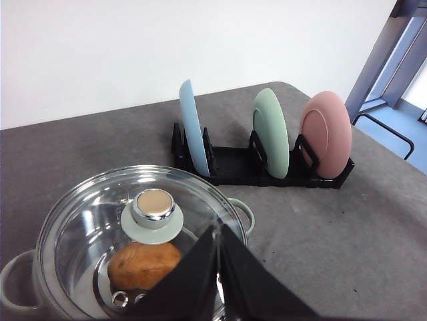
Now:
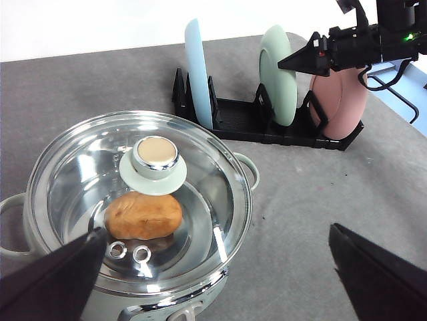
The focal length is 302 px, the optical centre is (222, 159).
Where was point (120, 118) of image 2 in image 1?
[121, 173]
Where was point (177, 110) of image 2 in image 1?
[176, 160]
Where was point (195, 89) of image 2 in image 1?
[191, 141]
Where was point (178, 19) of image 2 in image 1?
[174, 78]
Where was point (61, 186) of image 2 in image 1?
[67, 241]
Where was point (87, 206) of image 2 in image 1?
[91, 259]
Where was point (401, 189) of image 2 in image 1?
[400, 223]
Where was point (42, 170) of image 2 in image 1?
[50, 227]
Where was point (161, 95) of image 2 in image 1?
[161, 147]
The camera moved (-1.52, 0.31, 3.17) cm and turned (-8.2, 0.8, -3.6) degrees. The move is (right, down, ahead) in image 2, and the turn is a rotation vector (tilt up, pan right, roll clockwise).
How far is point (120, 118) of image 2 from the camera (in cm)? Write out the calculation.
Same point in image 1: (121, 173)
Lens distortion: small
Corrected for the turn = (121, 173) rotated by (8.2, -0.8, 3.6) degrees = (116, 123)
Disparity in y = 123 - 118 = 5 px, too small to triangulate
Estimated depth ≈ 40.4 cm
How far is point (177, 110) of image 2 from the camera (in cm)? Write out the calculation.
Same point in image 1: (176, 160)
Lens distortion: small
Corrected for the turn = (176, 160) rotated by (8.2, -0.8, 3.6) degrees = (173, 113)
Disparity in x = 173 - 177 = -4 px, too small to triangulate
Estimated depth ≈ 61.8 cm
